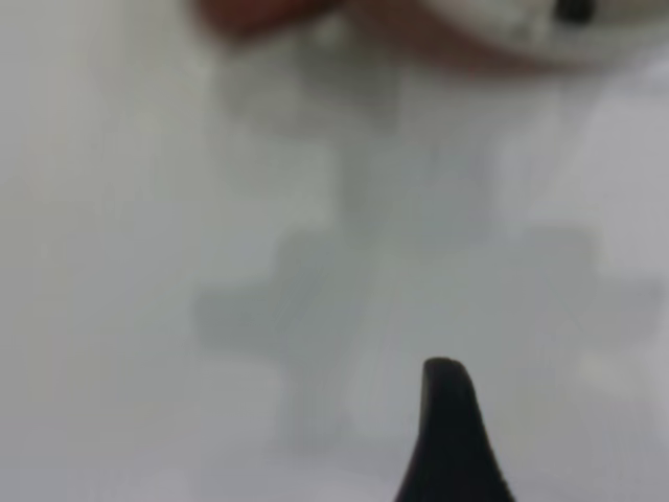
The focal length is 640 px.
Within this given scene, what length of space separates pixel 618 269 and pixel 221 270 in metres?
0.13

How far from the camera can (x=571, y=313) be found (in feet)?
0.73

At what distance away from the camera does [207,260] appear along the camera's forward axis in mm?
215

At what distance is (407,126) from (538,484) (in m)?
0.14

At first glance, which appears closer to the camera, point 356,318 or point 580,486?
point 356,318

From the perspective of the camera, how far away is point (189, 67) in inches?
7.82

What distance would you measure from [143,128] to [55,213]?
4.2 cm

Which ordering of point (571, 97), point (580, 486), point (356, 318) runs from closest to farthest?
point (571, 97) → point (356, 318) → point (580, 486)

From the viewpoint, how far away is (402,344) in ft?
0.74

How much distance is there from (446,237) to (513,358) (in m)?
0.05

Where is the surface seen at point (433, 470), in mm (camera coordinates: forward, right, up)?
(89, 13, -29)

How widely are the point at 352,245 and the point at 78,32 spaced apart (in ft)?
0.35

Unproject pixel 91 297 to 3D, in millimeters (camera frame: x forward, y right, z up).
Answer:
(222, -86, -13)

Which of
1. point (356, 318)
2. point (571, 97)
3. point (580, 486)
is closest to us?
point (571, 97)

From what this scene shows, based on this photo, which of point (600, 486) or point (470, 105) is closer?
point (470, 105)

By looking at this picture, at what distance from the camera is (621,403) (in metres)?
0.23

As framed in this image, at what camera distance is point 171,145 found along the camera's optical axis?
20.6 centimetres

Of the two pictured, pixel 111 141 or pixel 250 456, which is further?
pixel 250 456

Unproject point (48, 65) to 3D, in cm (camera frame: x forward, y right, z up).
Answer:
(20.2, -9.1, 6.0)

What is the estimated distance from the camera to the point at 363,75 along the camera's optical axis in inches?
7.81

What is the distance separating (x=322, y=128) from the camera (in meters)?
0.20

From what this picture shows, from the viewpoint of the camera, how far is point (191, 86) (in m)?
0.20
